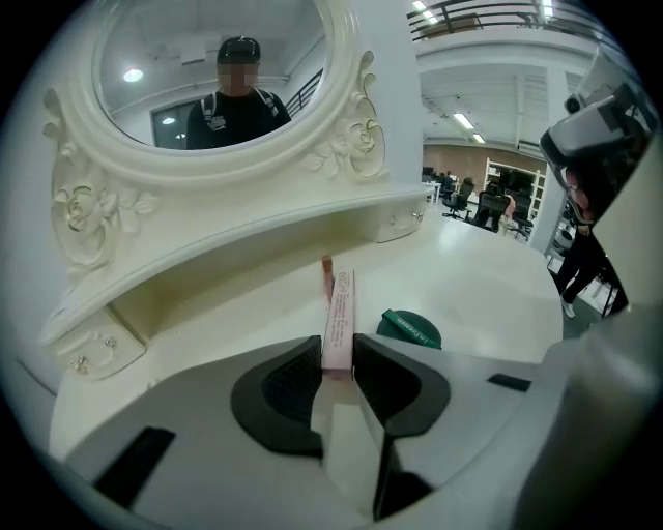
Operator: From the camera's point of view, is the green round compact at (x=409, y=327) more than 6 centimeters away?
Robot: Yes.
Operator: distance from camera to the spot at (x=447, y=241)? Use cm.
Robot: 27.8 centimeters.
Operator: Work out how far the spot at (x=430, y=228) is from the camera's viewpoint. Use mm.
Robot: 338 millimeters.
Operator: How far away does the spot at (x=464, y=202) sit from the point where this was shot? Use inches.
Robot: 99.8 inches.
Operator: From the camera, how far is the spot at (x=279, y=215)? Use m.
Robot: 0.160 meters.
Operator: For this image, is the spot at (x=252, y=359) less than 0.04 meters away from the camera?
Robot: No.
